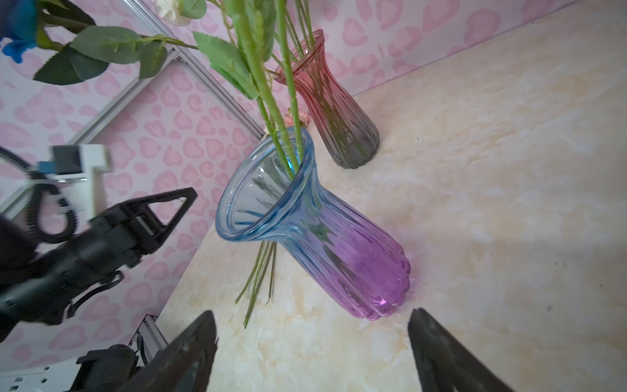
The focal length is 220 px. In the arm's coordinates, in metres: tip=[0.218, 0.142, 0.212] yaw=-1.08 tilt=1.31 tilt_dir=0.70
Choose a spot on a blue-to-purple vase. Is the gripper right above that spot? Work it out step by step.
Blue-to-purple vase: pixel (315, 237)
Going straight down, the gripper lands at: (437, 377)
Gap right in the picture: about -0.026 m
Gap up in the picture: about 0.075 m
Picture right, in the arm's axes = (cos(yaw), sin(yaw)) = (cos(-1.08), sin(-1.08)) = (0.471, -0.882)
Picture up, in the arm's axes = (-sin(yaw), cos(yaw)) = (0.882, 0.471)
Move = gap right * picture right + gap up * picture up = -0.026 * (0.471, -0.882) + 0.075 * (0.882, 0.471) = (0.054, 0.058) m
Goal = tip + move = (0.218, 0.142) + (0.054, 0.058) = (0.272, 0.200) m
Length of the move = sqrt(0.054^2 + 0.058^2) = 0.079 m
Lined up (within 0.02 m)? 0.079 >= 0.02, so no
